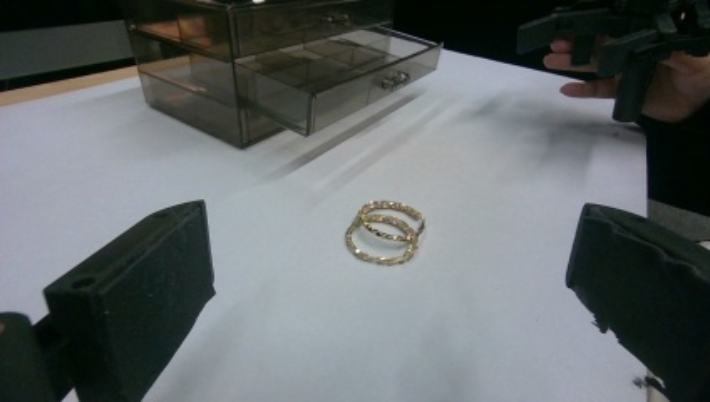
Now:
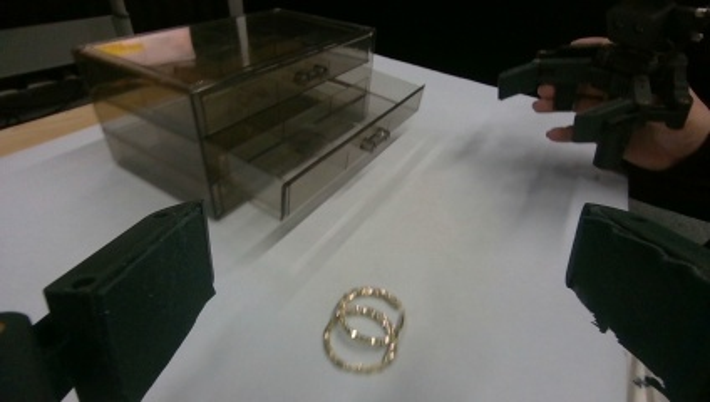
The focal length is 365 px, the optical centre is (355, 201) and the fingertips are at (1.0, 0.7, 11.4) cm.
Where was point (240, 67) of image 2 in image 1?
out of view
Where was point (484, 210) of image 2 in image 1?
[503, 154]
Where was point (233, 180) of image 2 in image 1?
[260, 105]
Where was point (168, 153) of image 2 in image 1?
[199, 83]
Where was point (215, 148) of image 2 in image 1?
[245, 69]
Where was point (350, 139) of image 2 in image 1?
[373, 71]
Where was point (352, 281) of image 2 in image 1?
[372, 196]
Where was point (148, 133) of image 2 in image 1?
[181, 65]
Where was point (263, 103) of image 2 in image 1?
[293, 37]
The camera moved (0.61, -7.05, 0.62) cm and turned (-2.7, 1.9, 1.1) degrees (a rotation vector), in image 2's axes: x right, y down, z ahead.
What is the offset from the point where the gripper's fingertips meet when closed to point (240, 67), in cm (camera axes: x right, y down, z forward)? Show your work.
Match in image 1: out of view, so can't triangulate
Estimated depth ≈ 26.3 cm
Right of the camera = (x - centre x) × depth / focal length = (240 - 355) × 26.3 / 365 = -8.3 cm
Down from the camera = (y - centre y) × depth / focal length = (67 - 201) × 26.3 / 365 = -9.7 cm
Offset = (right, down, depth) - fingertips = (-8.3, -9.7, 26.3) - (1.0, 0.7, 11.4) = (-9.3, -10.4, 14.9) cm
Would closing now pinch that exact spot? no
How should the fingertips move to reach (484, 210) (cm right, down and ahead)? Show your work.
Match in image 1: (503, 154)
Lens distortion: small
With the camera's turn undone = (503, 154) rotated by (2.7, -1.9, -1.1) degrees = (489, 134)
Disparity in y = 134 - 210 = -76 px
Pixels from centre = 134 - 201 = -67 px
Depth = (focal length × move down - pixels from centre × move ahead) / disparity = (365 × (-7.05) - (-67) × 0.62) / (-76) = (-2573.25 - (-41.54)) / (-76) = -2531.71 / (-76) = 33.3 cm
Right of the camera = (x - centre x) × depth / focal length = (484 - 355) × 33.3 / 365 = 11.8 cm
Down from the camera = (y - centre y) × depth / focal length = (210 - 201) × 33.3 / 365 = 0.8 cm
Offset = (right, down, depth) - fingertips = (11.8, 0.8, 33.3) - (1.0, 0.7, 11.4) = (10.8, 0.1, 21.9) cm
Would closing now pinch that exact spot? no
